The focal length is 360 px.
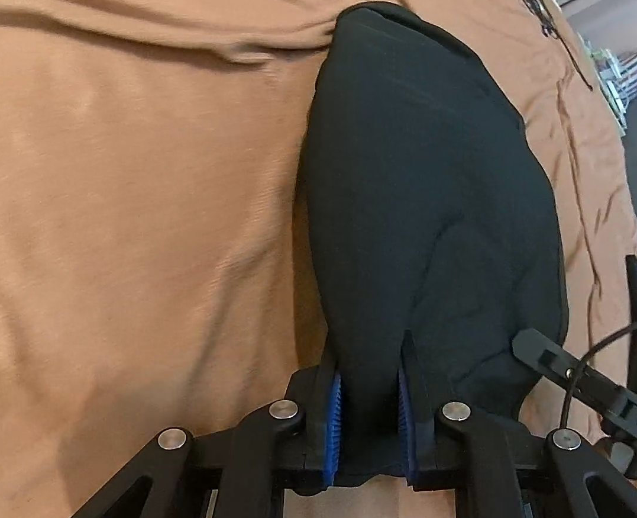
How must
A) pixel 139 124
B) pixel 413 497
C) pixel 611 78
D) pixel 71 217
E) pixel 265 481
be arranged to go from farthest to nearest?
pixel 611 78 → pixel 413 497 → pixel 139 124 → pixel 71 217 → pixel 265 481

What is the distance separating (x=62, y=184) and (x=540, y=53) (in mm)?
644

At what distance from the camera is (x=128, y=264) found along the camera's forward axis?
0.12 m

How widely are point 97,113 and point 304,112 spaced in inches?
4.26

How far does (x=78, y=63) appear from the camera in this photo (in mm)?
122

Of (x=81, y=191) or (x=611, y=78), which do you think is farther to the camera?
(x=611, y=78)

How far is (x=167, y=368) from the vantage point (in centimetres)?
12.4

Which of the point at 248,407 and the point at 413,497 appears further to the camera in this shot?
the point at 413,497

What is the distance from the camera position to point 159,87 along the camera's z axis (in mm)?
144

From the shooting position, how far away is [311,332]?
0.17 m

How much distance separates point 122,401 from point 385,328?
9.6cm

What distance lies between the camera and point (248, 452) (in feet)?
0.21

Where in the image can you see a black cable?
(543, 18)

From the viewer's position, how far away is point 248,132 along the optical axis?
0.17m

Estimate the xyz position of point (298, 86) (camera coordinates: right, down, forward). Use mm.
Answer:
(-13, -95, 189)

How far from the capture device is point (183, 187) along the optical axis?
0.14 metres

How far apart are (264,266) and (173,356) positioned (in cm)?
5.6

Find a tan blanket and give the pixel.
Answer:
(115, 142)

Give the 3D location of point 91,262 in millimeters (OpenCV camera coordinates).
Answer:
(-83, 2, 117)
